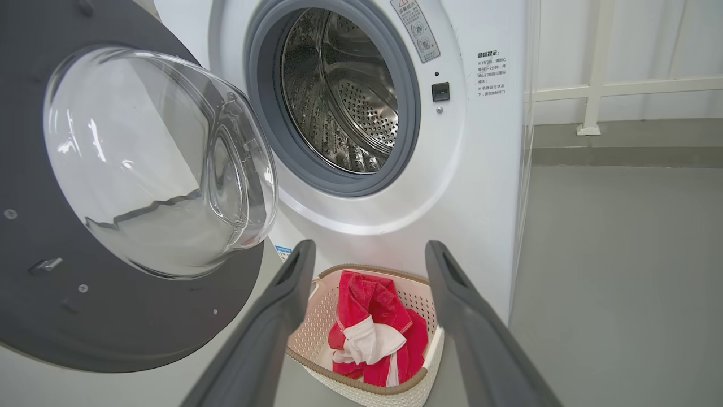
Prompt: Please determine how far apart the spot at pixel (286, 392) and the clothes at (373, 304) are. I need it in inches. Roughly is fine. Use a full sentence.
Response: From the spot at pixel (286, 392) to the clothes at (373, 304) it is 10 inches.

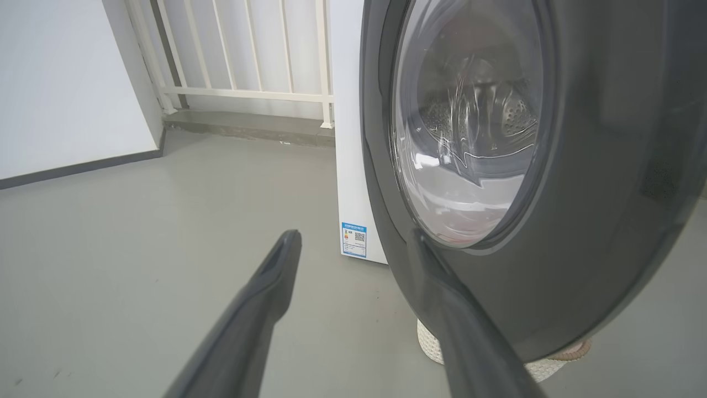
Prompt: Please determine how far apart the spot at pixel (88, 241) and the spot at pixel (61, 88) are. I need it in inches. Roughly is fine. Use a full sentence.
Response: From the spot at pixel (88, 241) to the spot at pixel (61, 88) it is 31 inches.

